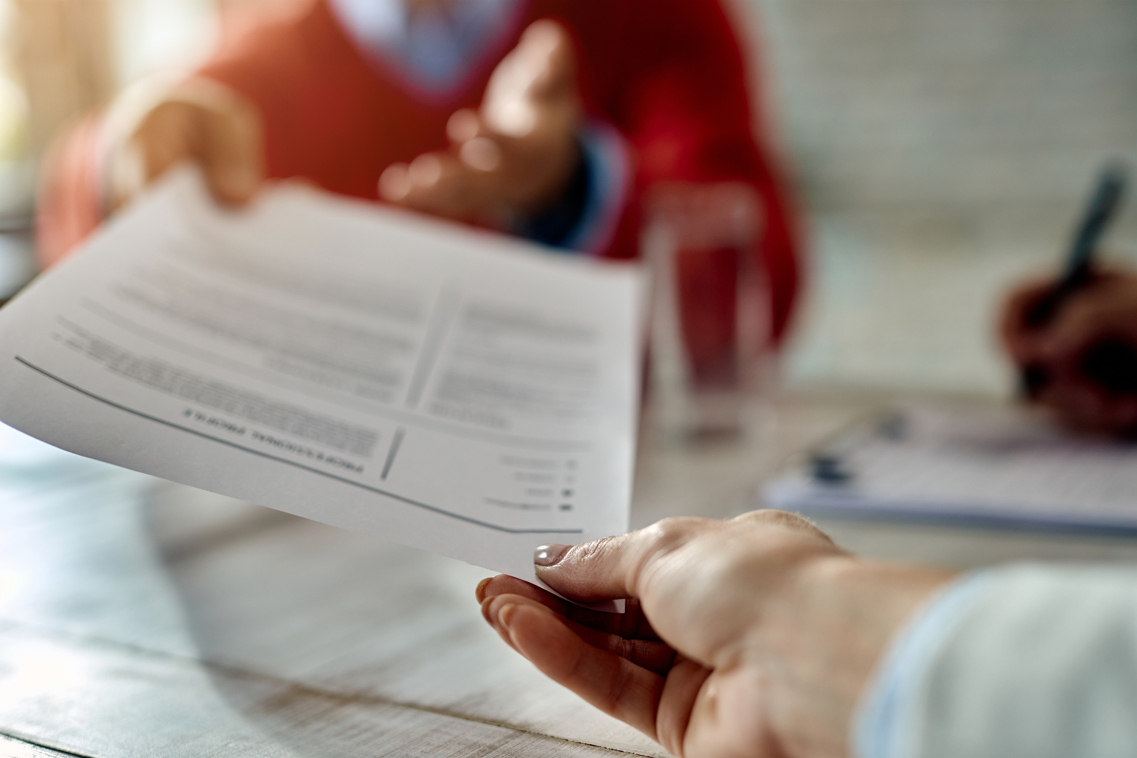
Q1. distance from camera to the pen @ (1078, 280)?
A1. Approx. 65.5 centimetres

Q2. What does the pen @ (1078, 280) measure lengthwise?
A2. Approx. 13.0 centimetres

